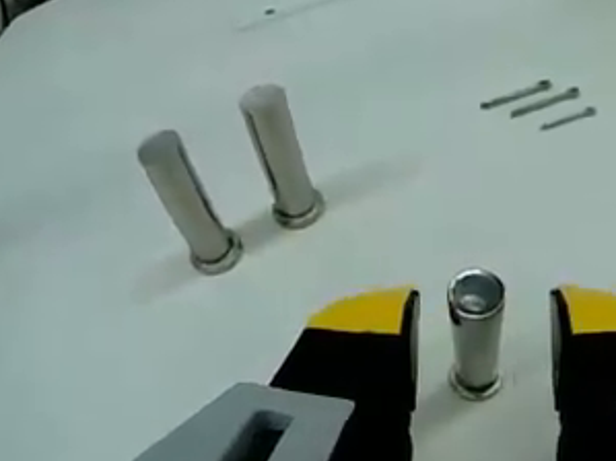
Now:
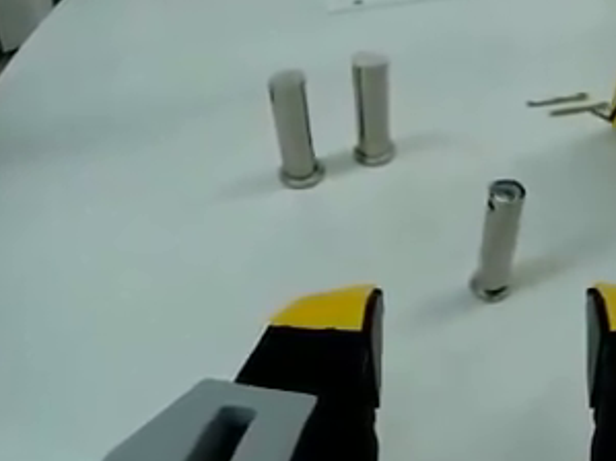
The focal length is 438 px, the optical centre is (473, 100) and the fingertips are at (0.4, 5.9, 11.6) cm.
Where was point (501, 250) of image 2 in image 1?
[482, 353]
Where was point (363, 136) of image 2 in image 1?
[279, 193]
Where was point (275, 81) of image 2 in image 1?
[146, 151]
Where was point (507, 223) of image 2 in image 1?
[485, 332]
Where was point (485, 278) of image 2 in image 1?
[467, 376]
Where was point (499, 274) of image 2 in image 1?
[483, 372]
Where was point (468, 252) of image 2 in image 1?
[445, 347]
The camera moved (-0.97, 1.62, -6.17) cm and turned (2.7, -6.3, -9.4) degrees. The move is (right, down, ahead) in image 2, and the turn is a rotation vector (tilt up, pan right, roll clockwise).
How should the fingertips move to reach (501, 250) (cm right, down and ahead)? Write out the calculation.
Same point in image 1: (482, 353)
Lens distortion: too large to triangulate
Depth by eye ≈ 17.0 cm
Right of the camera ≈ 1.2 cm
Down from the camera ≈ 6.1 cm
Offset = (right, down, depth) − fingertips = (1.2, 6.1, 17.0) − (0.4, 5.9, 11.6) = (0.8, 0.2, 5.4) cm
If I closed now, would that point be between the fingertips? no
